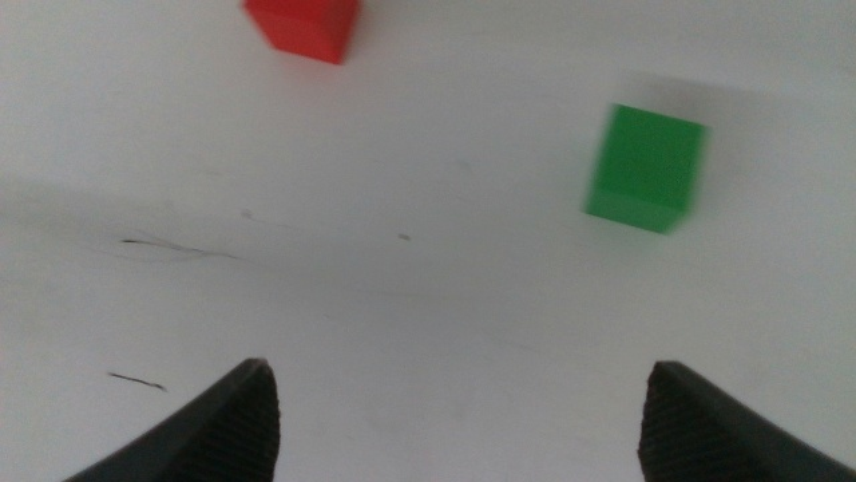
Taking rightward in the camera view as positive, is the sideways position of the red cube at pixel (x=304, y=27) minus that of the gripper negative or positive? negative
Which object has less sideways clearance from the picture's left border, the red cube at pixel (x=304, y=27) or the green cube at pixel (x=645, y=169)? the red cube
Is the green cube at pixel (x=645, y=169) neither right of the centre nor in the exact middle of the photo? no
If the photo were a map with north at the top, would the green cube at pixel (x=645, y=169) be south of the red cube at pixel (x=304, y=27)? yes
